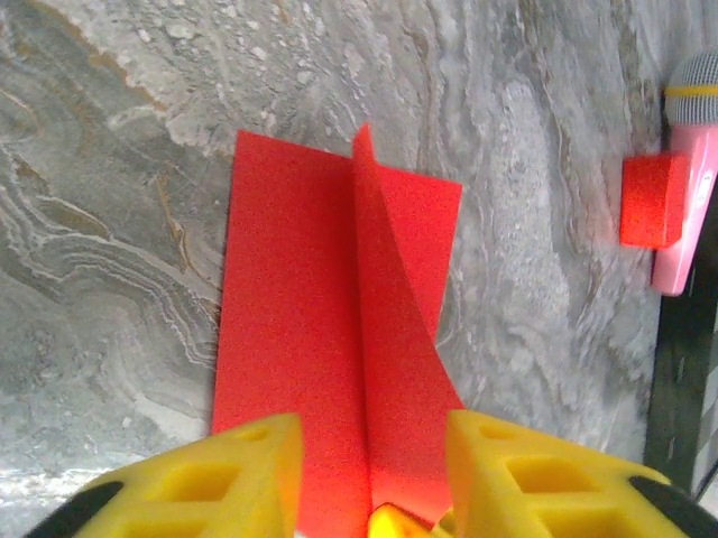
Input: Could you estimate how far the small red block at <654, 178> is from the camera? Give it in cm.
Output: roughly 28.3 cm
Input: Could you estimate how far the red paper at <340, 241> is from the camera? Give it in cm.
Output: roughly 15.6 cm
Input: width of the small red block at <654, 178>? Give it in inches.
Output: roughly 1.6 in
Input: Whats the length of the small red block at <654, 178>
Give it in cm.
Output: roughly 6.1 cm
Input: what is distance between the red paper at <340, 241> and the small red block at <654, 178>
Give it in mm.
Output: roughly 239 mm
